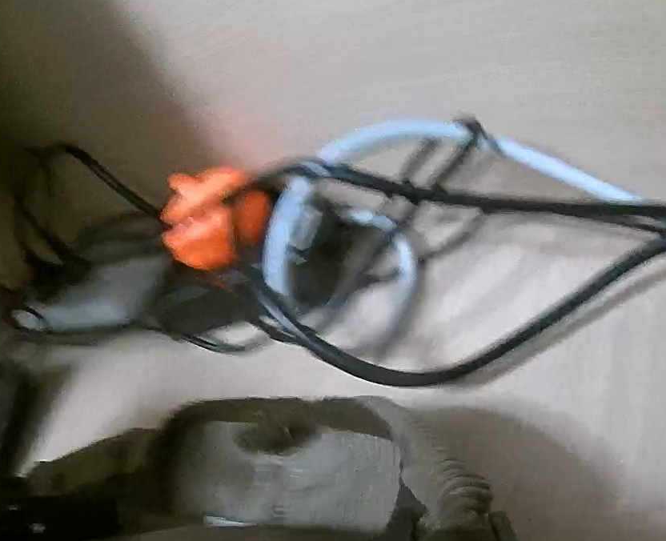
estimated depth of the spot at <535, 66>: 21.7 cm
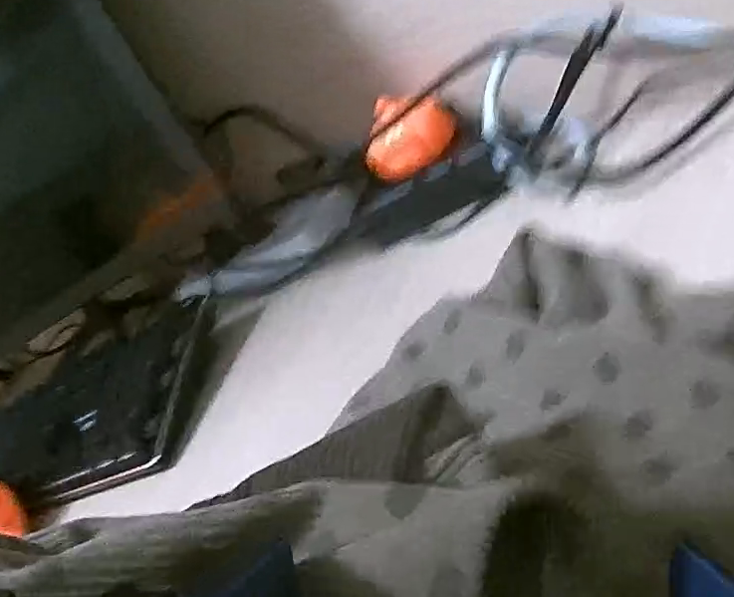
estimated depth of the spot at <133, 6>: 52.5 cm
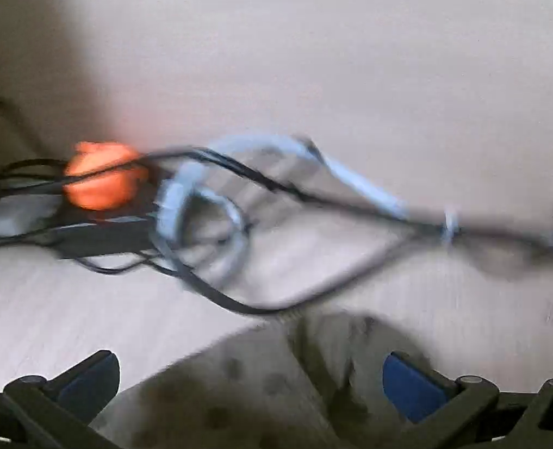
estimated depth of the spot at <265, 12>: 21.4 cm
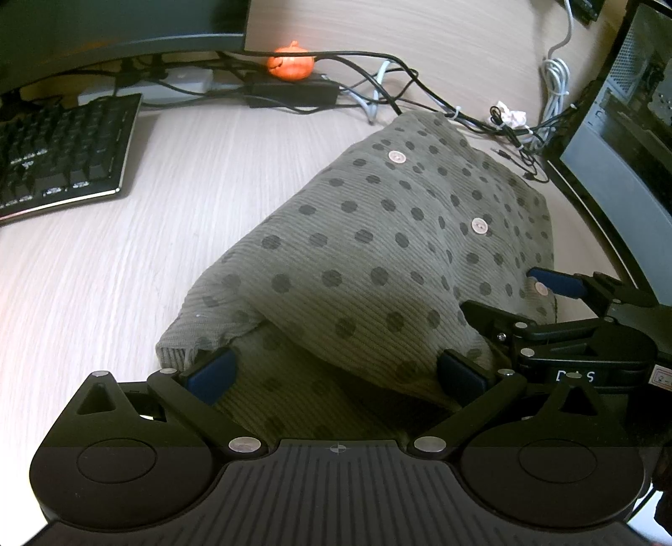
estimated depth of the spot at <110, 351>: 13.1 cm
